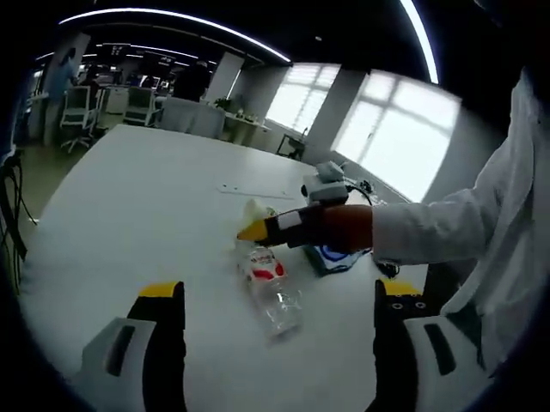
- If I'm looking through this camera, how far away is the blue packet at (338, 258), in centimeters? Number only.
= 41.2
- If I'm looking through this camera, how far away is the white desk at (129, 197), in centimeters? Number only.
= 27.9
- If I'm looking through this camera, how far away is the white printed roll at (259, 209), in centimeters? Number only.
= 35.9
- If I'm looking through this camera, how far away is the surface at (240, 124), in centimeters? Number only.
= 381.5
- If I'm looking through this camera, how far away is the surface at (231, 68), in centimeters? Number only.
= 440.4
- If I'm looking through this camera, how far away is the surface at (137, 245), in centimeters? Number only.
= 21.3
